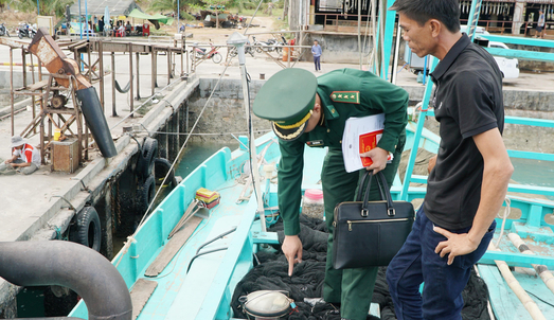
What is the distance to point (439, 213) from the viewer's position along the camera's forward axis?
6.55 ft

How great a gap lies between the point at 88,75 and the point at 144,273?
4446mm

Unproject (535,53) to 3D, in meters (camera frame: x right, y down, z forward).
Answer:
(1.46, -0.60, 2.93)

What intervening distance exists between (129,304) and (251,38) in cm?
2713

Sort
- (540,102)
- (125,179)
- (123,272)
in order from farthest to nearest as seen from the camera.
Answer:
(540,102)
(125,179)
(123,272)

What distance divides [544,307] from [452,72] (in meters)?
2.27

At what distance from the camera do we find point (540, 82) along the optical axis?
18.7 m

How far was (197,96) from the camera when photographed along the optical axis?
57.0 feet

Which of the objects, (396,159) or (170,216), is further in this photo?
(170,216)

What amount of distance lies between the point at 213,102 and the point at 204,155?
2.05 meters

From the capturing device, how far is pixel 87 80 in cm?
774

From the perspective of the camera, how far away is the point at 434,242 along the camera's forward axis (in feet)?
6.62

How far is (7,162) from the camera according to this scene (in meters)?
7.75

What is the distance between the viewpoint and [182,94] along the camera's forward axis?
15.0 meters

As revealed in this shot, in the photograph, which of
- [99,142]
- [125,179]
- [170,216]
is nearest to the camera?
[170,216]

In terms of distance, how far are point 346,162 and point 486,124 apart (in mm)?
975

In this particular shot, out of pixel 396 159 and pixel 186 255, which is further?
pixel 186 255

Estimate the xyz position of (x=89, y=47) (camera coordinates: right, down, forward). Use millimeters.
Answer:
(-3229, -1941, 9041)

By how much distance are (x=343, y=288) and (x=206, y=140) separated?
580 inches

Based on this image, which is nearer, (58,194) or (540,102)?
(58,194)

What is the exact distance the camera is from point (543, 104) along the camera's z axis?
15862mm

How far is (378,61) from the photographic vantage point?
5.56 m

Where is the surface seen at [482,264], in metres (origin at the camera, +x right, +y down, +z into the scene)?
(1.55, 0.79, 3.87)
